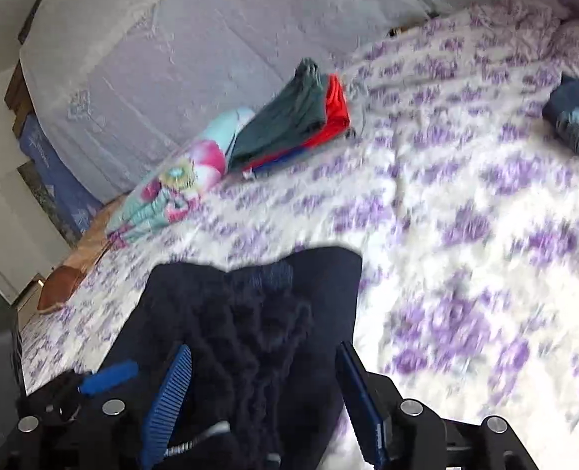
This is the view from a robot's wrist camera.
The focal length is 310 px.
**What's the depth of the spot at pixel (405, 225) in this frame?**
about 24.7 centimeters

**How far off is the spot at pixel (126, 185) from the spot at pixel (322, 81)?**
about 101.5 centimeters

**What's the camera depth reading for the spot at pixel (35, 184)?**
about 143.1 centimeters

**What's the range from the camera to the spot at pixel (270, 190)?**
about 49.7 centimeters

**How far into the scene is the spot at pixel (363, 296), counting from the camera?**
about 20.6 centimeters

